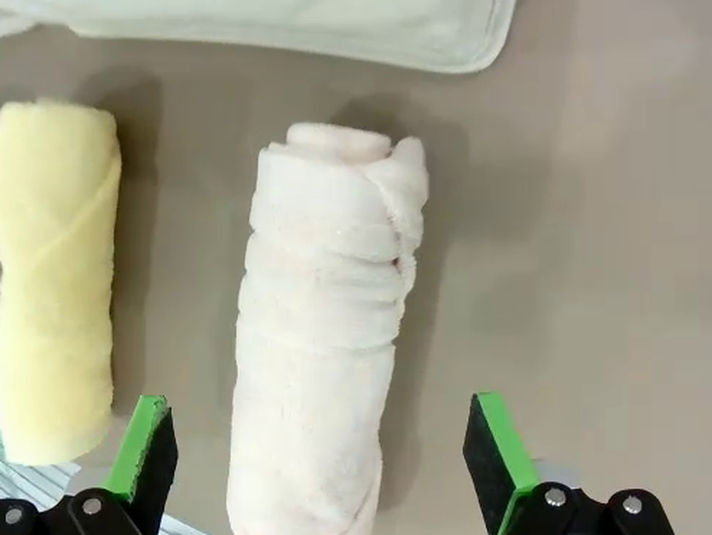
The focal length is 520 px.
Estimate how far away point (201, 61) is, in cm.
27.6
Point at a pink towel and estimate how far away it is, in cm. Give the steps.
Pixel: (322, 341)
Edge pixels: (237, 337), (394, 360)
Apparent span = sqrt((394 - 237)**2 + (360 - 337)**2) = 159 px
Actual span ~ 6.8 cm
Distance = focal length * actual span / apparent span = 520 * 6.8 / 159 = 22.2 cm
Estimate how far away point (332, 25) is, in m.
0.195
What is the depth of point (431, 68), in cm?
23.3
